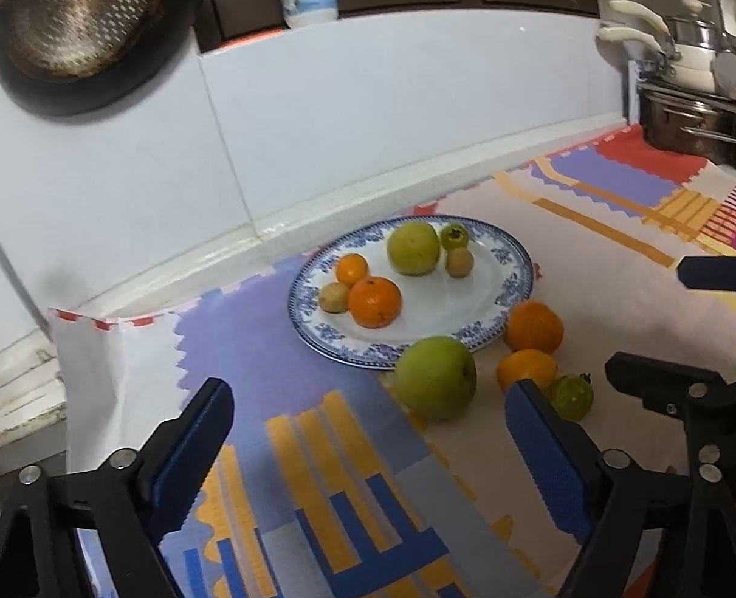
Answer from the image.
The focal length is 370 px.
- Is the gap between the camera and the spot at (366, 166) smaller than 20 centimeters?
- nope
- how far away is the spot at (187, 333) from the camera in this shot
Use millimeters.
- approx. 345 millimeters
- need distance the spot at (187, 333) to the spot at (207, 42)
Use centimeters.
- approx. 31.8 centimeters
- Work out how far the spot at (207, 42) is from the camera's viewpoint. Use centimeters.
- approx. 31.1 centimeters
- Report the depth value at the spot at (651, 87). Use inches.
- approx. 17.8 inches
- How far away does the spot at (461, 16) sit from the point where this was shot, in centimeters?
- approx. 34.9 centimeters
